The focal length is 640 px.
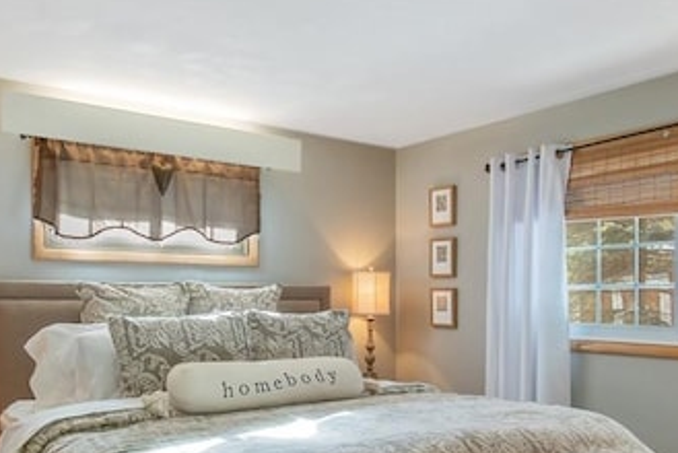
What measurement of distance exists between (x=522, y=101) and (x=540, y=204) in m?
0.55

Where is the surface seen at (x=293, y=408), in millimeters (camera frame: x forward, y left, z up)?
(2337, 173, -687)

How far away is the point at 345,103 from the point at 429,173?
995mm

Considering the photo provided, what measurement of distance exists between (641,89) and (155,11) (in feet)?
7.55

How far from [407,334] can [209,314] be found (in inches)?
70.0

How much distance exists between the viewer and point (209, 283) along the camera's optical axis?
11.7 ft

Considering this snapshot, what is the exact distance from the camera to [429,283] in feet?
13.8

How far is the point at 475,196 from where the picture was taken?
399 centimetres

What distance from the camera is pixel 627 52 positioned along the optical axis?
2945 millimetres

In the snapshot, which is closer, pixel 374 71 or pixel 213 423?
pixel 213 423

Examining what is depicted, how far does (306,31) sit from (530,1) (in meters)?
0.82

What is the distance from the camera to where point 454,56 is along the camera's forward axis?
2.93 meters

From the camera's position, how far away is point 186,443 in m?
1.74

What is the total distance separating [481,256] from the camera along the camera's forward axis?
154 inches

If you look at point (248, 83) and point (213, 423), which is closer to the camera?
point (213, 423)

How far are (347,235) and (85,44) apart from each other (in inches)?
81.2

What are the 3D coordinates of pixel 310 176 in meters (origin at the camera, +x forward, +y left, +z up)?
(4.09, 0.19, 0.30)

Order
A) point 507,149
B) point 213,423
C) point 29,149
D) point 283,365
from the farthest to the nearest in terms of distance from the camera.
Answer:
point 507,149 → point 29,149 → point 283,365 → point 213,423

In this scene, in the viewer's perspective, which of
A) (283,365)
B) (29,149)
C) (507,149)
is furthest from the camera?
(507,149)

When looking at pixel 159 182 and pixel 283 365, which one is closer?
pixel 283 365

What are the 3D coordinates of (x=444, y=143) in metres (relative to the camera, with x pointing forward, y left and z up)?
(4.24, -0.65, 0.51)

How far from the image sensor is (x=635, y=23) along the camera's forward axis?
265cm

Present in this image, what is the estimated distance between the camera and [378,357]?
13.9 ft
